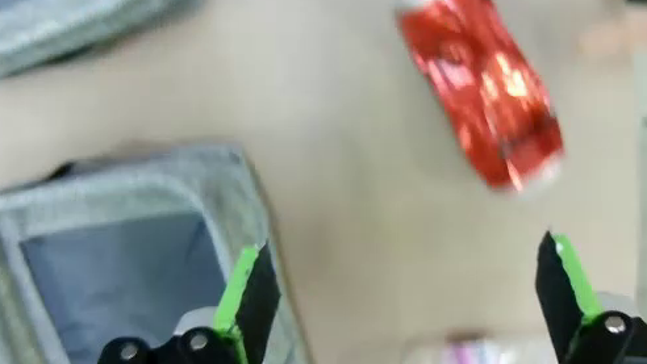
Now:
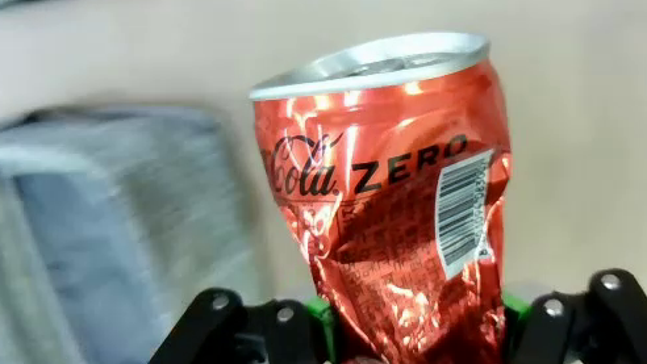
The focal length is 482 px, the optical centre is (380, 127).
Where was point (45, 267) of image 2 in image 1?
[56, 333]
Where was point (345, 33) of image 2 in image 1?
[341, 68]
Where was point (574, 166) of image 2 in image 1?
hidden
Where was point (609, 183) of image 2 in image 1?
hidden
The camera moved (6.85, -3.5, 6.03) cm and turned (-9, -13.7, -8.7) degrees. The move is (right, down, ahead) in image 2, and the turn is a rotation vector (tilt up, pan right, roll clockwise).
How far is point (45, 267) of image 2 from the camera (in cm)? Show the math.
Match in image 1: (56, 333)
Lens distortion: too large to triangulate
Estimated depth ~ 29.0 cm
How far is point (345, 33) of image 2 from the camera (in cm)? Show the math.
Match in image 1: (341, 68)
Lens distortion: small
With the camera's turn undone = (341, 68) rotated by (9, 13.7, 8.7) degrees = (473, -9)
Parallax in x = 473 - 345 = 128 px
Pixels from centre = 473 - 380 = 93 px
Depth = (focal length * move right - pixels from centre * move ahead) / parallax = (482 * 6.85 - 93 * 6.03) / 128 = (3301.7 - 560.79) / 128 = 2740.91 / 128 = 21.4 cm
